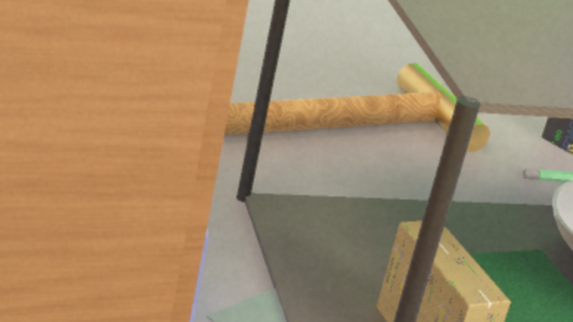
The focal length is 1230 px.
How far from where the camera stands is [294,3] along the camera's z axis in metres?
1.230

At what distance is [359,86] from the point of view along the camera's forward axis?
109.1 cm

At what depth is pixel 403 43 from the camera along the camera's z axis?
119.3 cm

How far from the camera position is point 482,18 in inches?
24.17

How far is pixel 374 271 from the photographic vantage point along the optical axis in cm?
83.3

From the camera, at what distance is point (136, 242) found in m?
0.405

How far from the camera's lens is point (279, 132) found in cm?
99.0

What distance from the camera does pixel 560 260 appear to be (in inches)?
35.03
